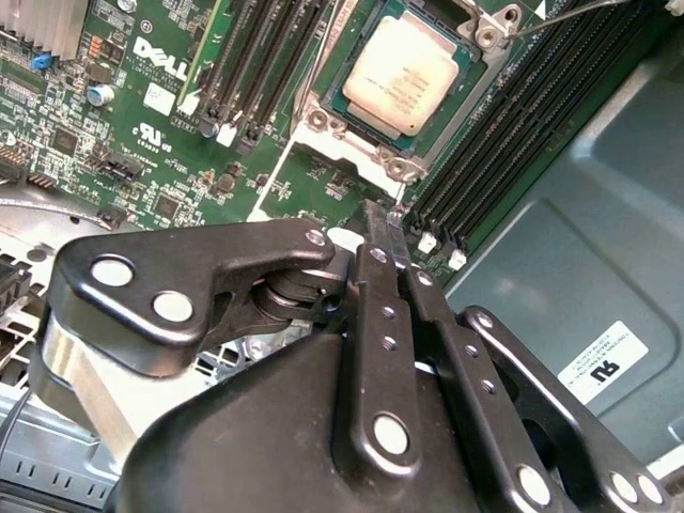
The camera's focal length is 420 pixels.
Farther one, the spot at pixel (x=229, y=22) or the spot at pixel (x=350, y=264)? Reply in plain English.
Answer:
Probably the spot at pixel (x=229, y=22).
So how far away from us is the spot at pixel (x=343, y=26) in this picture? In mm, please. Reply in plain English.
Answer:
It's about 188mm away.
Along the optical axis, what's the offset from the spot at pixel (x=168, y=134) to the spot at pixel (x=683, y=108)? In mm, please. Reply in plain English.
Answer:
-46mm.
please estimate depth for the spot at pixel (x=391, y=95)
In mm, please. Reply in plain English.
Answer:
Approximately 195mm.
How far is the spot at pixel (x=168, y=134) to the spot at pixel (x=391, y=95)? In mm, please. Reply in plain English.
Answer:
roughly 114mm
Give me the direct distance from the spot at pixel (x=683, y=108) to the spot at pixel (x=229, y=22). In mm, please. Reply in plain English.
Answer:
It's about 192mm.
